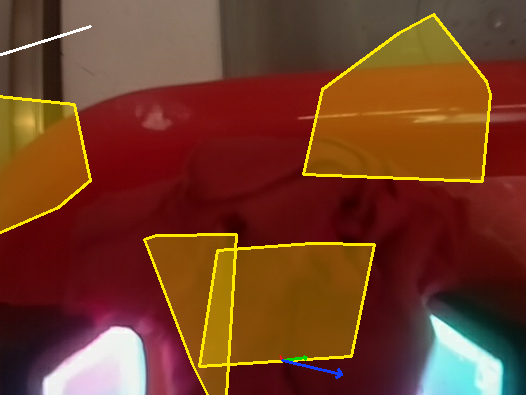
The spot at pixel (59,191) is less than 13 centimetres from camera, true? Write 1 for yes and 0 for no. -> 1
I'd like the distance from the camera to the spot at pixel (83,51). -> approximately 8.7 centimetres
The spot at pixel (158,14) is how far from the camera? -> approximately 8.3 centimetres
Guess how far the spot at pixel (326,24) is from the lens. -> approximately 7.8 centimetres
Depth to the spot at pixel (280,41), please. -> approximately 7.9 centimetres
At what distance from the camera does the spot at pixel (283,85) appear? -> approximately 6.1 centimetres
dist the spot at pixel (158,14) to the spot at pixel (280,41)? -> approximately 3.1 centimetres
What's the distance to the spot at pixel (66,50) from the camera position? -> approximately 8.7 centimetres
